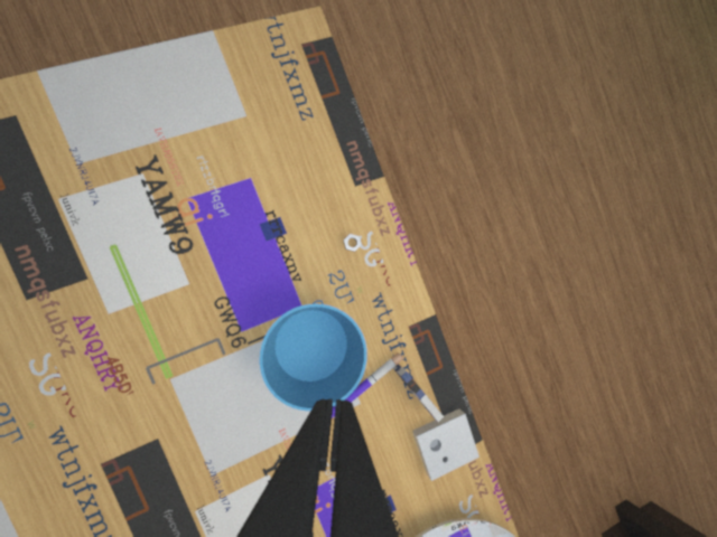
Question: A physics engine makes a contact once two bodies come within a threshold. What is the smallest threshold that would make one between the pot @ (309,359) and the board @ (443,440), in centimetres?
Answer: 13

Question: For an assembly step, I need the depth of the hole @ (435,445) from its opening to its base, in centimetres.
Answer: 1

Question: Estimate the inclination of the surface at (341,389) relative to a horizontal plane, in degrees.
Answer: 81

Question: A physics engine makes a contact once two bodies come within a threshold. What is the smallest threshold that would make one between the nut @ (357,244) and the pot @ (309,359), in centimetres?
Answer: 8

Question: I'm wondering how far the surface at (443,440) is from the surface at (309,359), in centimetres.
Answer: 20

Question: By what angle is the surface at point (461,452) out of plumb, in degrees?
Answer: 90

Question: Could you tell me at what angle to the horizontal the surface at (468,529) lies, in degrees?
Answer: 16

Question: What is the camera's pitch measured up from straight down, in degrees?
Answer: 11

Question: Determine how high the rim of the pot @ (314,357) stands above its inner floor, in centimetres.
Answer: 6

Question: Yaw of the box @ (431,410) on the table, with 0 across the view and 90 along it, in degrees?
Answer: 51

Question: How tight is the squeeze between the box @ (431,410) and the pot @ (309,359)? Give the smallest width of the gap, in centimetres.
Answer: 6

